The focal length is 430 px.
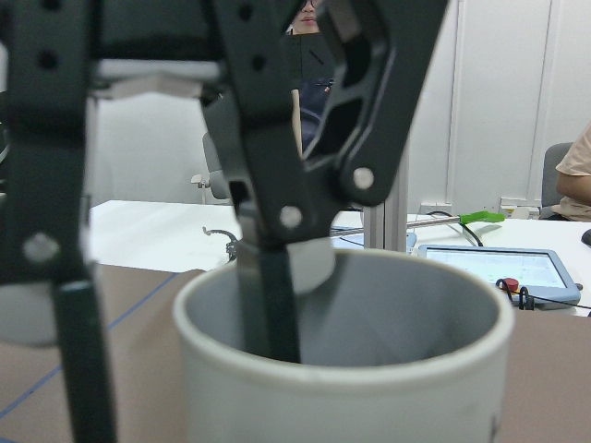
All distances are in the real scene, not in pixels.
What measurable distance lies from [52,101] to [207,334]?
0.233 feet

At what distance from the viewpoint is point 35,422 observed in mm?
484

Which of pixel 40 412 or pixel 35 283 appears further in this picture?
pixel 40 412

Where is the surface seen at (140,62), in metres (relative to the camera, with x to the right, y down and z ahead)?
(-0.033, -0.034, 0.092)

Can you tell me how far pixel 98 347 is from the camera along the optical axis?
0.315 ft

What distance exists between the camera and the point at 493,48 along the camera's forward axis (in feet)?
7.133

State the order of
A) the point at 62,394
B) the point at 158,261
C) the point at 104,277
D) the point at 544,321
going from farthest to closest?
1. the point at 158,261
2. the point at 104,277
3. the point at 544,321
4. the point at 62,394

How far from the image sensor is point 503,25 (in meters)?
2.126

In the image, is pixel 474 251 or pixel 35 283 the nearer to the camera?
pixel 35 283

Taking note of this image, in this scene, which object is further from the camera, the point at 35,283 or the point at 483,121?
the point at 483,121

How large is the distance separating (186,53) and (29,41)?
30 mm

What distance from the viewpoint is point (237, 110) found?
0.096 meters

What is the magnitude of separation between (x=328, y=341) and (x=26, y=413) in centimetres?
51.3

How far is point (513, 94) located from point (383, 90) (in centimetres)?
247.1

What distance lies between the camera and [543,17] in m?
2.070

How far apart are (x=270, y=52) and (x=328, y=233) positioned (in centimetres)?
4.7

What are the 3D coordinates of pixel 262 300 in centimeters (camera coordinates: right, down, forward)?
(-0.8, 2.0, 10.4)

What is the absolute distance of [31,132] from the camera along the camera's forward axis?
8.3cm

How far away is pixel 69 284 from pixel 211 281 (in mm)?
45

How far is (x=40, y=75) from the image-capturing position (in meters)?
0.081

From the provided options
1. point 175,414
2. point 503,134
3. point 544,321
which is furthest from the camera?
point 503,134

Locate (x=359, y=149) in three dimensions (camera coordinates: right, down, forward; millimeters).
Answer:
(15, -18, 105)

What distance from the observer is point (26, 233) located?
0.077 metres
